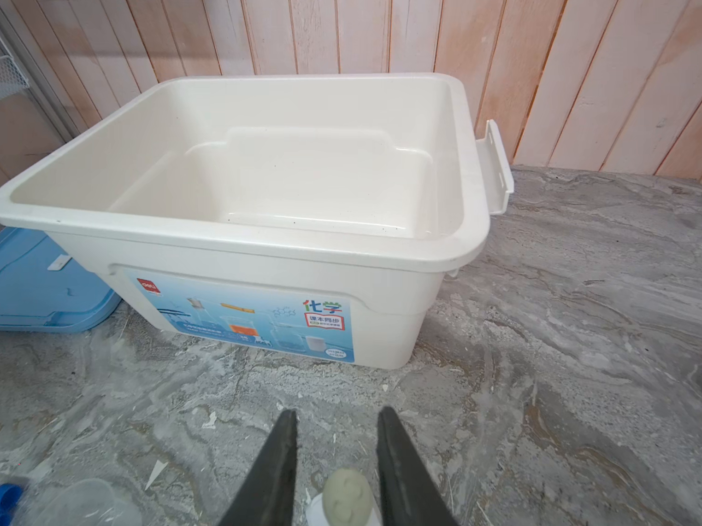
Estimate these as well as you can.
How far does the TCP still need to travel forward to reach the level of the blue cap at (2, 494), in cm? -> 7.0
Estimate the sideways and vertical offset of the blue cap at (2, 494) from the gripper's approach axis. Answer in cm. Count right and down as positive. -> [-24.9, 17.3]
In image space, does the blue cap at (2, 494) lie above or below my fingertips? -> below
